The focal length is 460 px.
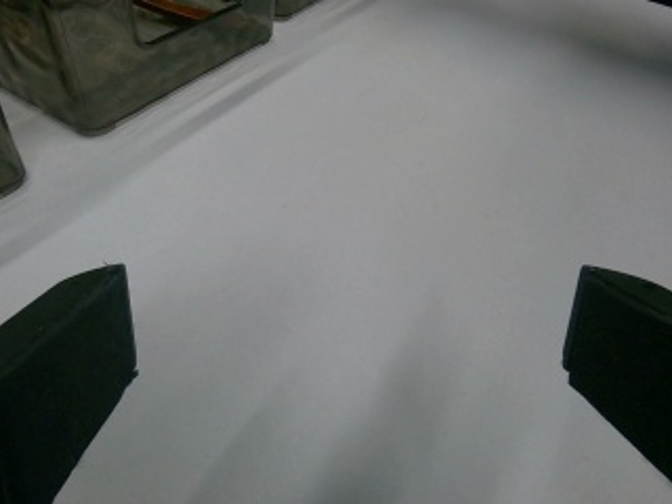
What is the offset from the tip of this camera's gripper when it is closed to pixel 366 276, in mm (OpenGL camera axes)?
(9, -2, -67)

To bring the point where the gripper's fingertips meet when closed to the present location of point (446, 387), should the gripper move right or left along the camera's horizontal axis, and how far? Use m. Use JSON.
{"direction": "right", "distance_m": 0.034}

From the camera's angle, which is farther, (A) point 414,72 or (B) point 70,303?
(A) point 414,72

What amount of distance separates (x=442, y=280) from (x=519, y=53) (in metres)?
0.24

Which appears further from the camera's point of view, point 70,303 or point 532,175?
point 532,175

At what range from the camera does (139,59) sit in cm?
20.6

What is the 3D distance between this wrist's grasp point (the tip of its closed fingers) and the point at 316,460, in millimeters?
57

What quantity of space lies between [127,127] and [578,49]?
342 mm

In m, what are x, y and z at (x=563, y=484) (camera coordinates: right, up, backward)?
(0.069, -0.070, -0.141)

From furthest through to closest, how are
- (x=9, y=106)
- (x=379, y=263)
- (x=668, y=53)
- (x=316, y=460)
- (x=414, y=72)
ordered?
1. (x=668, y=53)
2. (x=414, y=72)
3. (x=9, y=106)
4. (x=379, y=263)
5. (x=316, y=460)

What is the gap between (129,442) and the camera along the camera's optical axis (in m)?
0.13

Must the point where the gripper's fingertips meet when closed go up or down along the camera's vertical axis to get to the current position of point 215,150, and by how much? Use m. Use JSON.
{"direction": "up", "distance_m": 0.057}

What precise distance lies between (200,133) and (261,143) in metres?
0.03

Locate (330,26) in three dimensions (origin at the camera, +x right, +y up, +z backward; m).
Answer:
(-0.004, 0.161, -0.325)

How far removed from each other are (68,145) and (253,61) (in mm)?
124

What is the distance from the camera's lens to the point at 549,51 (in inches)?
14.00

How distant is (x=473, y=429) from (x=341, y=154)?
0.14 m

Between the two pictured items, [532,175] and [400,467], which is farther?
[532,175]

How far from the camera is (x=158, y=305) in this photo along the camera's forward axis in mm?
157

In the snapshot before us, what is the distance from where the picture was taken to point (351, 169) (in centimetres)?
22.4

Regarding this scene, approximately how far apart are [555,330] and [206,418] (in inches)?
5.20

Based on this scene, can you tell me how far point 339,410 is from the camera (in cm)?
14.4

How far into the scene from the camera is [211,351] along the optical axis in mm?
149

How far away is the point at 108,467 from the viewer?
0.12 meters

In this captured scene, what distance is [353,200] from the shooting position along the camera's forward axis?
209mm

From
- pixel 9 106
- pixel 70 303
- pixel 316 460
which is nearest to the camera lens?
pixel 70 303

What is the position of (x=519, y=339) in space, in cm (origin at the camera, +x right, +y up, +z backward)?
(6.8, -3.3, -17.4)
